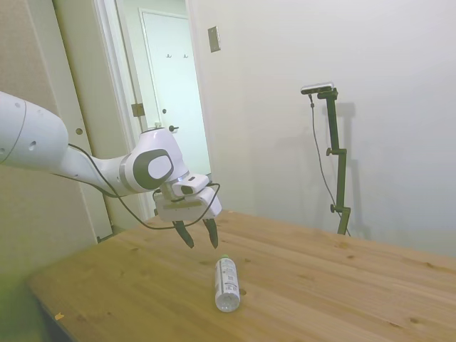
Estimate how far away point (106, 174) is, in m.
0.652
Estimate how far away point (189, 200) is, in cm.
72.5
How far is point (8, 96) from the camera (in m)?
0.425
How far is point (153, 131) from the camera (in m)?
0.671
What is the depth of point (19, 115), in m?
0.419
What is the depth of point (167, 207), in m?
0.778
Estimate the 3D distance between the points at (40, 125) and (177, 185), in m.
0.323
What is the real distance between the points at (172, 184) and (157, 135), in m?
0.125
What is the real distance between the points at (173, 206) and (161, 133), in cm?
20.8
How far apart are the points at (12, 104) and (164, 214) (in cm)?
45.5
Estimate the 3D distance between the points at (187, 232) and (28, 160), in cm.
45.6
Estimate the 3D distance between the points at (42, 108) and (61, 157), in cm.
8.4
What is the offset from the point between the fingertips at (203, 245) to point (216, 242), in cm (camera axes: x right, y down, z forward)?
3.9, -1.5, -2.6
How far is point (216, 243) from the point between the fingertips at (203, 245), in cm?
5.0
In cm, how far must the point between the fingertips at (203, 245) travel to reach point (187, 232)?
6.0
